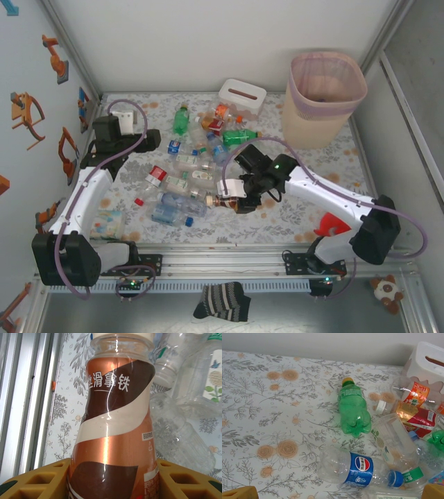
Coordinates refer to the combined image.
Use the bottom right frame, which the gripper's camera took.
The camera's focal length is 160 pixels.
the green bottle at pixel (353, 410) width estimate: 5.9 cm.
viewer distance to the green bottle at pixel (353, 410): 32.2 cm.
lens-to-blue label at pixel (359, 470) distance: 26.6 cm.
